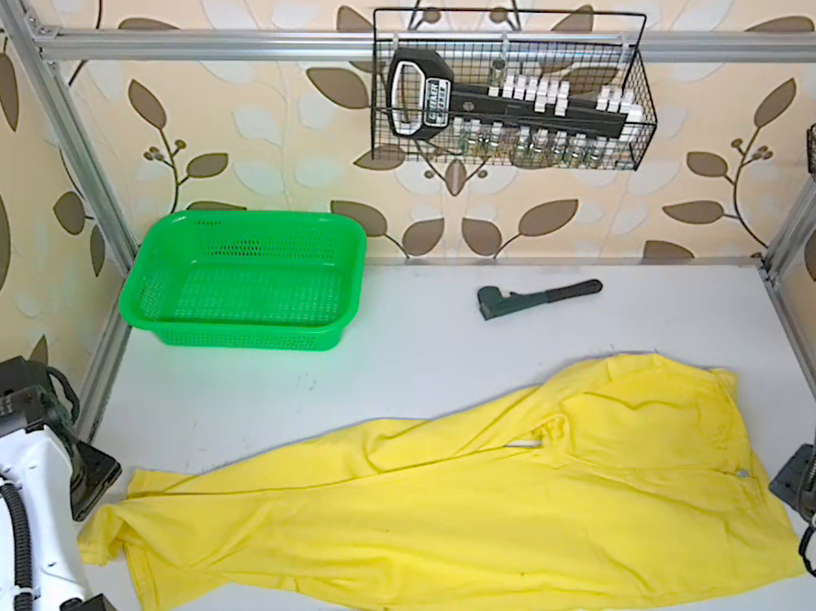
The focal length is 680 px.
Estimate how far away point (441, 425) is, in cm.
99.4
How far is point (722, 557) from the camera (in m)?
0.869
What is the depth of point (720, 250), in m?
1.251
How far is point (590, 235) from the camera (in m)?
1.221
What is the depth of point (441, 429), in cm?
98.9
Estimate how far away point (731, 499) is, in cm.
94.0
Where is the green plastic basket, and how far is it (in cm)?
(211, 280), 120.5 cm
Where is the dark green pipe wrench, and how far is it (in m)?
(492, 303), 1.156 m
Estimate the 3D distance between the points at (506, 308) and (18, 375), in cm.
74.3
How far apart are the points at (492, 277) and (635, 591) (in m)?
0.579
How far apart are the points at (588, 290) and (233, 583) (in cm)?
73.9
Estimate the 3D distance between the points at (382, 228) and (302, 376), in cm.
31.1
